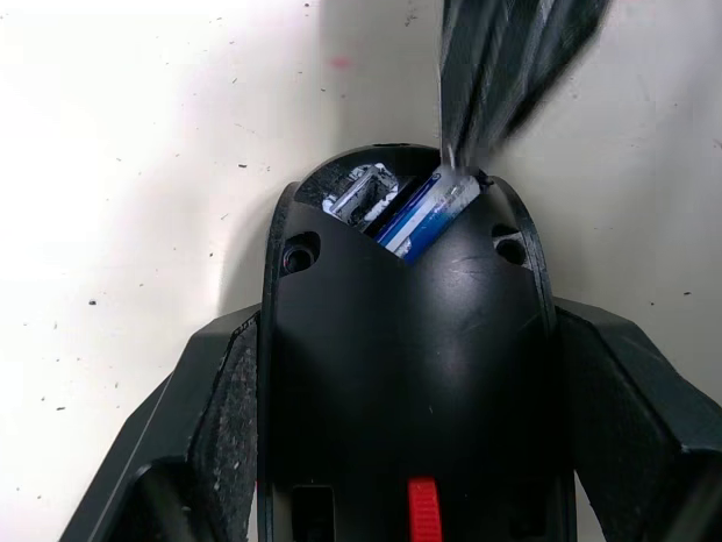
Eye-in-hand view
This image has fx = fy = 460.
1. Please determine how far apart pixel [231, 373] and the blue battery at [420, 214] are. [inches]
1.8 inches
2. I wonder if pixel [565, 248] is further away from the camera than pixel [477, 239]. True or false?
true
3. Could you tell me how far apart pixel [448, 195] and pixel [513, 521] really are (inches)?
2.3 inches
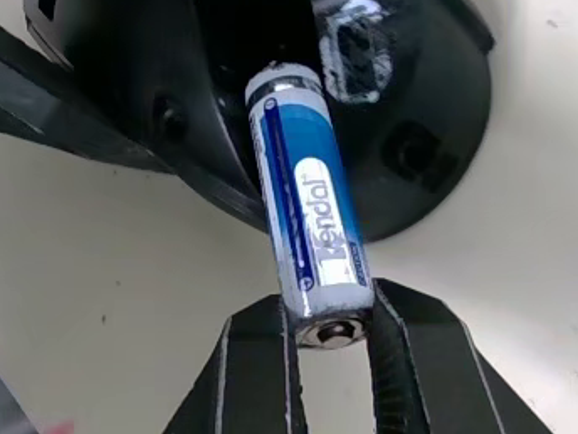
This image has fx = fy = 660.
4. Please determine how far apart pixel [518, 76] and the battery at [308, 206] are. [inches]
2.1 inches
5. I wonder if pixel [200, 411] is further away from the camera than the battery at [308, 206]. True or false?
false
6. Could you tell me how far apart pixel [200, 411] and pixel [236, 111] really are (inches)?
2.5 inches
